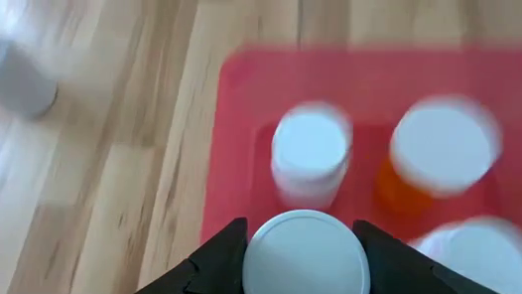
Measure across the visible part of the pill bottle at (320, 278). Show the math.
Physical size ≈ 3.4 cm
Edge pixels: (242, 278), (369, 278)
Apparent size = 369 - 242 = 127 px
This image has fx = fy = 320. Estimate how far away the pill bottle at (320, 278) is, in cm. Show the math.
Depth = focal length · physical size / apparent size = 320 · 3.4 / 127 = 8.6 cm
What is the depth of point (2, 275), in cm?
21.7
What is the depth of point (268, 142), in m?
0.234
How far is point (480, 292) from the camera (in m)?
0.062
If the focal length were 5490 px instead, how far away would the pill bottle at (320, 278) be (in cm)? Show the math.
Depth = focal length · physical size / apparent size = 5490 · 3.4 / 127 = 147.0 cm
